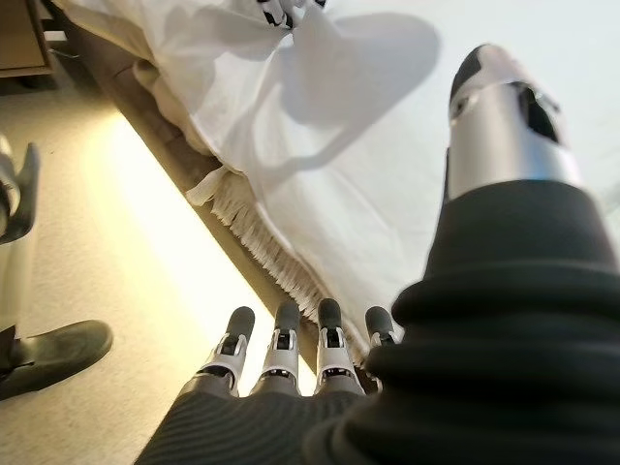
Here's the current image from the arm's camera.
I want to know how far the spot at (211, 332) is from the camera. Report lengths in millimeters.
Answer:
417 mm.
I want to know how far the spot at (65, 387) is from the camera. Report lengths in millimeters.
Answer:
352 mm.
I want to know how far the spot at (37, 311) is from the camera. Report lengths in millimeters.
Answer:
389 mm.
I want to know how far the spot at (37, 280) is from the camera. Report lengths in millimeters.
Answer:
409 mm.
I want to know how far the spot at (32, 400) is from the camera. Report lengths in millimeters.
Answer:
338 mm.
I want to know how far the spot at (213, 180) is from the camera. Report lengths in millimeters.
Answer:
312 mm.
